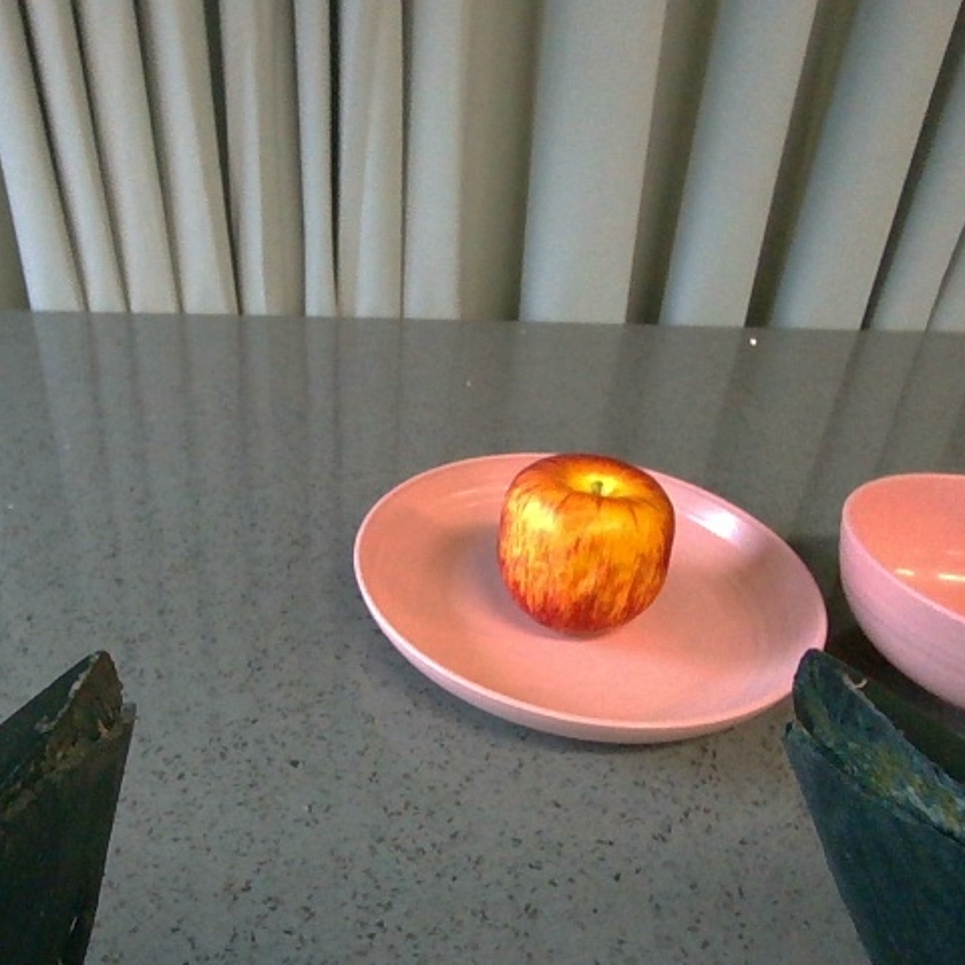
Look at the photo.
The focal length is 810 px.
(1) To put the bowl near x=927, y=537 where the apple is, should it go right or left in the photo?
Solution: left
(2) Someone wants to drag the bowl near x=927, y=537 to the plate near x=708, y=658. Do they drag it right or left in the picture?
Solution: left
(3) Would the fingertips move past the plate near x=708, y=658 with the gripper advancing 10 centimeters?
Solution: no
